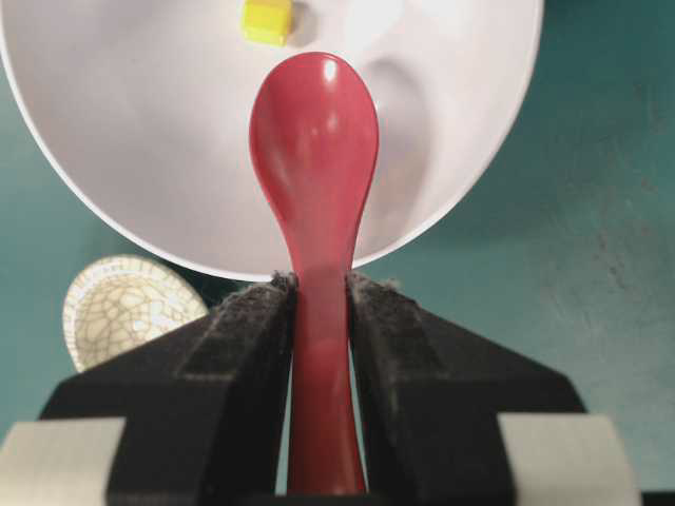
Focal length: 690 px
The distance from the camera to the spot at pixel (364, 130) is 179 millimetres.
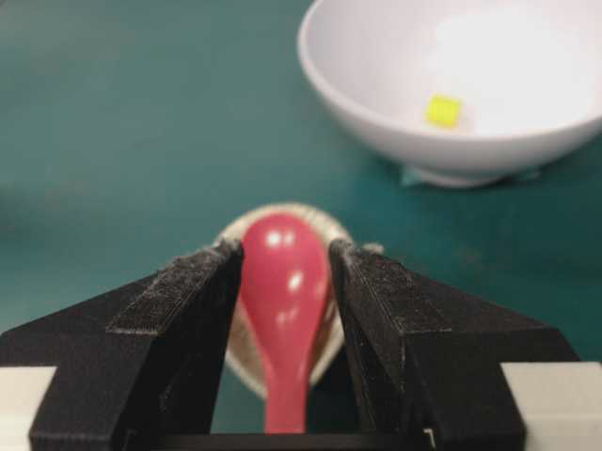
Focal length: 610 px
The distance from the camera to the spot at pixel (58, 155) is 349 millimetres.
